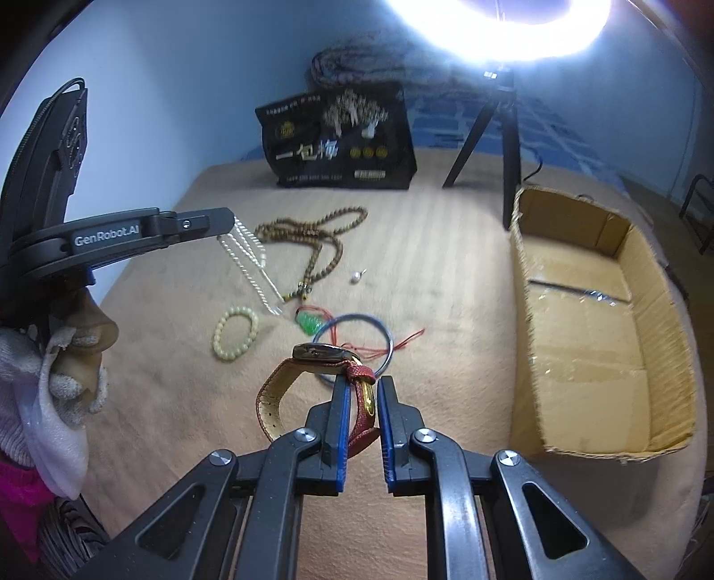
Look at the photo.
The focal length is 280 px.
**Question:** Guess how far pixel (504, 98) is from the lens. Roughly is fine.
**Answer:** 21 centimeters

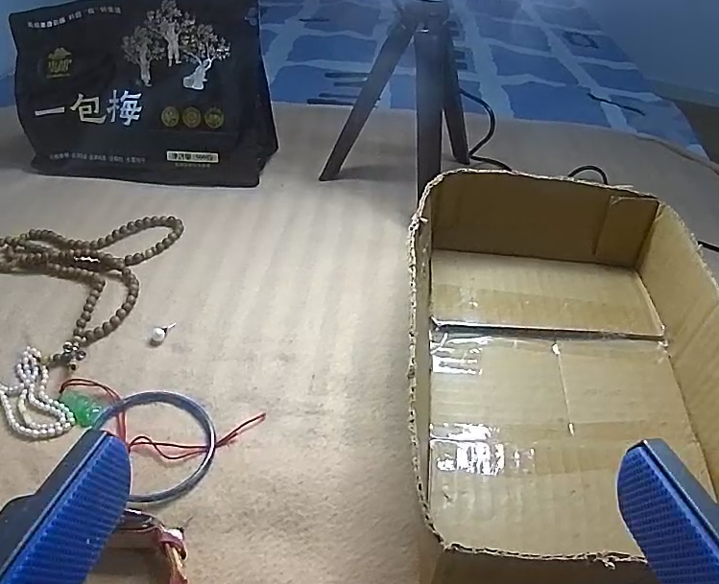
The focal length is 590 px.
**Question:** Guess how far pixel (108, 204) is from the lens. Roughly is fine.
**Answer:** 45 centimeters

